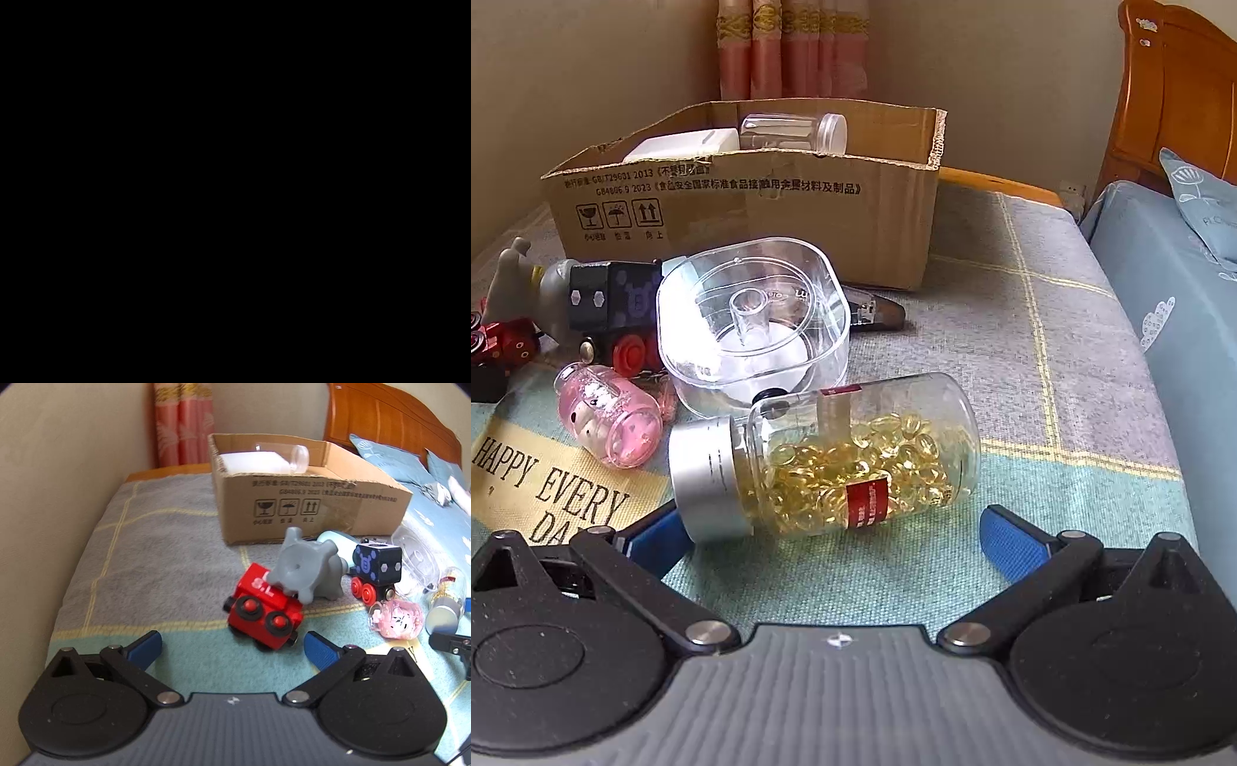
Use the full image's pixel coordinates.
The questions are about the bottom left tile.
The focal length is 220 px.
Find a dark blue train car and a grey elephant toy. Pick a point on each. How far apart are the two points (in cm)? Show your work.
Dark blue train car: at (376, 571), depth: about 13.5 cm
Grey elephant toy: at (306, 573), depth: about 12.6 cm
Gap in the image plane: about 6.0 cm
Depth gap = 13.5 - 12.6 = 0.9 cm
Total distance = sqrt(gap in the image plane^2 + depth gap^2) = sqrt(6.0^2 + 0.9^2) = 6.1 cm
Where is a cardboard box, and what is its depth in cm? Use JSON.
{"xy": [309, 501], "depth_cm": 18.4}
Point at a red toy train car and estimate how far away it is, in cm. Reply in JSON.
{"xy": [263, 613], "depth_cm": 13.1}
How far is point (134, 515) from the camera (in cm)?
24.2
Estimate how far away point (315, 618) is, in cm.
15.8
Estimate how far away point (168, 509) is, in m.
0.247
